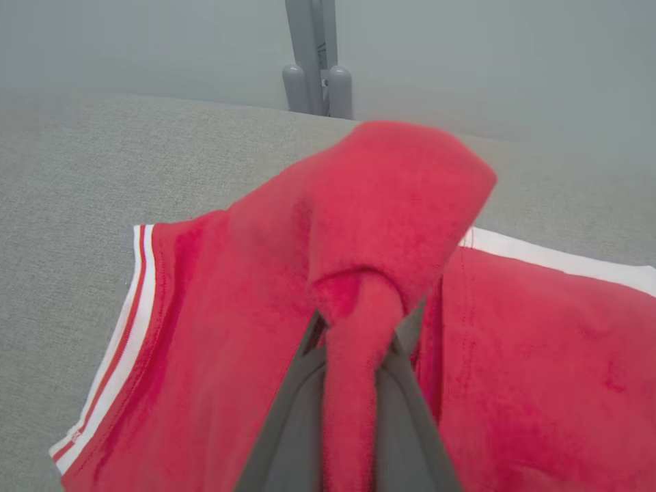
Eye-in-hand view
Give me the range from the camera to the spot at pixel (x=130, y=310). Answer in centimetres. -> Around 22.2 cm.
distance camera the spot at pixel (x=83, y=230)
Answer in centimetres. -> Looks like 28.0 cm.
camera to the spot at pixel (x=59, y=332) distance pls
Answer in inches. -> Looks like 9.3 in.
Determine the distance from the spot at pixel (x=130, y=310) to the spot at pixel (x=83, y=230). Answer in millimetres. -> Roughly 105 mm.
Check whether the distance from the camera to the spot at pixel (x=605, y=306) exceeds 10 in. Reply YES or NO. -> NO.
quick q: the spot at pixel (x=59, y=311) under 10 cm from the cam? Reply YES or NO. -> NO.
